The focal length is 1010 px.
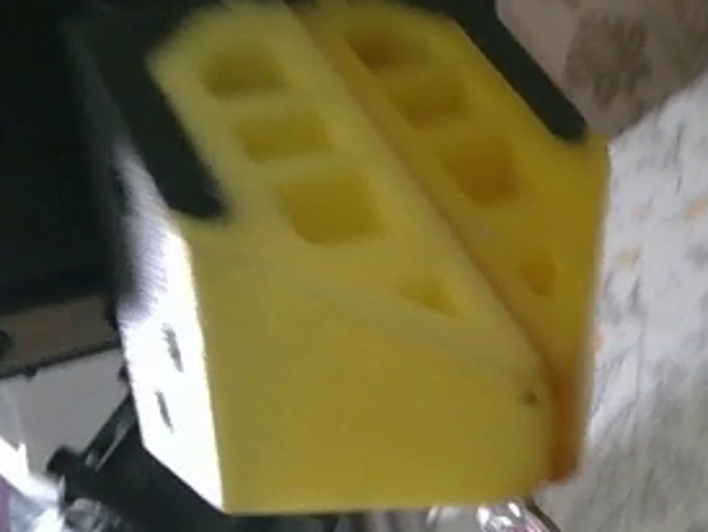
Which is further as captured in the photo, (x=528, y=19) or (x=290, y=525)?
(x=528, y=19)

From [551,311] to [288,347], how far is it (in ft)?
0.082

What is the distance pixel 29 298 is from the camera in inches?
6.12

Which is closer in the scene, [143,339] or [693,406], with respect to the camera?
[143,339]

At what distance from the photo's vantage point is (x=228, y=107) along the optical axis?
10.9 cm

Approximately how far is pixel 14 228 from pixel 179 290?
0.183 ft

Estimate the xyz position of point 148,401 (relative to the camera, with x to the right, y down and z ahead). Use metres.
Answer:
(-0.025, 0.017, 0.130)

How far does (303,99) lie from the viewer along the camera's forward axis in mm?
112

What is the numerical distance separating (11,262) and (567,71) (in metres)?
0.626

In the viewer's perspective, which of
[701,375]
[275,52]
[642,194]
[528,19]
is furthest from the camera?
[528,19]

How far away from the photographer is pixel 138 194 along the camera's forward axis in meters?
0.106

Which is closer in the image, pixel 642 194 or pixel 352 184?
pixel 352 184

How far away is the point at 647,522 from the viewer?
403 millimetres

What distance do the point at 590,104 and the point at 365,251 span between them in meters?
0.672

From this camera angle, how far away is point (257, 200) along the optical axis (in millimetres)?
100

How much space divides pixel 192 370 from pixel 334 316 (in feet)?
0.061

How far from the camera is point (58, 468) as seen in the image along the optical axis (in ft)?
1.341

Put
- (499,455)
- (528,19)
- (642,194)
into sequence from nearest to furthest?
(499,455), (642,194), (528,19)

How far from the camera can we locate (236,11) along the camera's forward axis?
12.3cm

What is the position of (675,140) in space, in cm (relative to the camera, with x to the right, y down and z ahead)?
(20.1, -7.8, 61.3)

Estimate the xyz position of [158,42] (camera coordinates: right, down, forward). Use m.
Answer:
(-0.021, -0.025, 0.117)

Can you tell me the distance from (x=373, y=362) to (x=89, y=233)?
72 mm

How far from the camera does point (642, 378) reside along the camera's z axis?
0.471 metres
